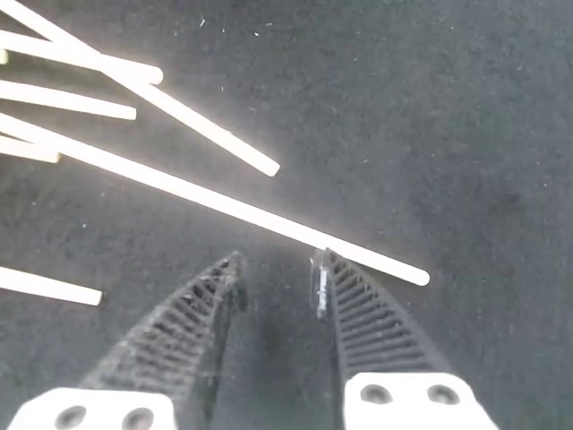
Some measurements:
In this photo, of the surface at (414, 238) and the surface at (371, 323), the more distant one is the surface at (414, 238).
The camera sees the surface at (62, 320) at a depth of 0.135 metres.
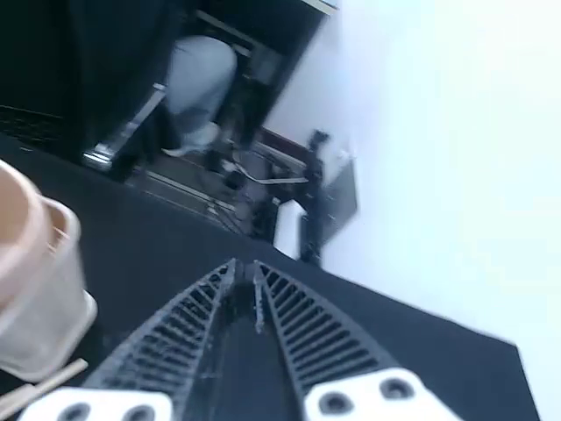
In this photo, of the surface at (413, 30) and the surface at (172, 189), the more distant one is the surface at (172, 189).
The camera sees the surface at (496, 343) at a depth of 0.556 metres.
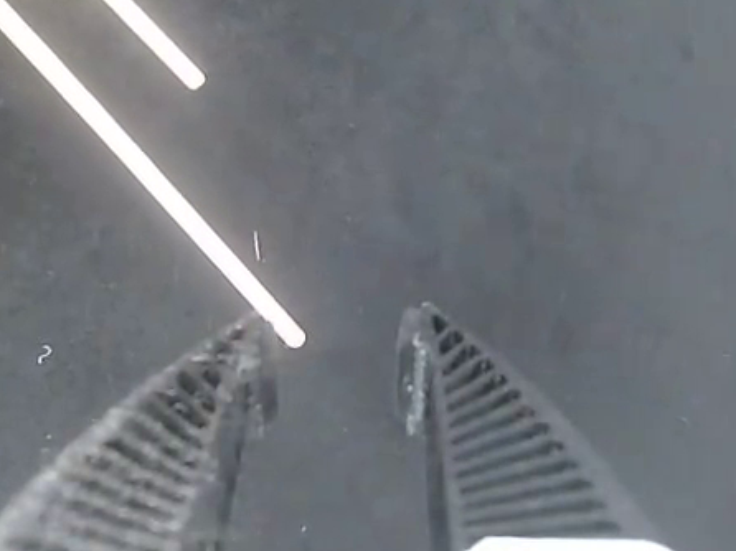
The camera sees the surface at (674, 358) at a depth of 0.272 metres.
